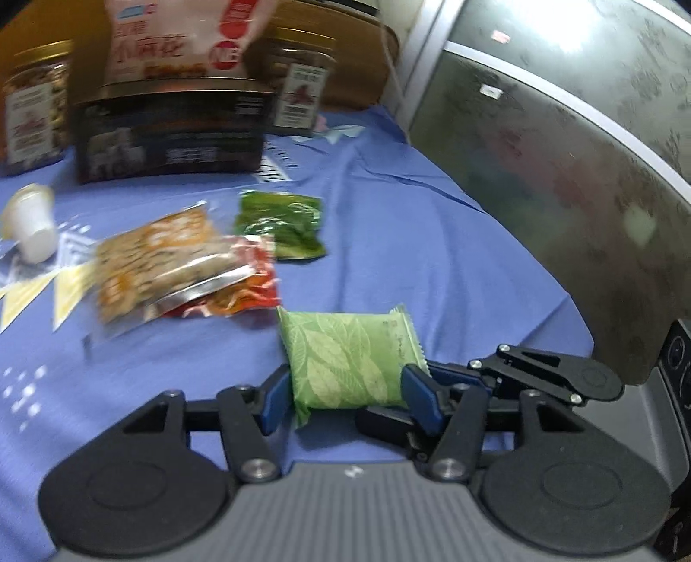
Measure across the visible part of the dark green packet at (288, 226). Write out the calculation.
Real size ≈ 6.6 cm
Edge pixels: (234, 222), (320, 229)
Size in the image = √((320 − 234)² + (229 − 222)²) = 86 px
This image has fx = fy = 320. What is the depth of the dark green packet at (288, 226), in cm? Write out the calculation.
Distance = focal length × real size ÷ size in the image = 320 × 6.6 ÷ 86 = 24.6 cm
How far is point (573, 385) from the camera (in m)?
0.141
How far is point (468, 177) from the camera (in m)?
0.541
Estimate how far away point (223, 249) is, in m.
0.173
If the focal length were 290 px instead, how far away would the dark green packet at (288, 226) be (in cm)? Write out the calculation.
Distance = focal length × real size ÷ size in the image = 290 × 6.6 ÷ 86 = 22.3 cm
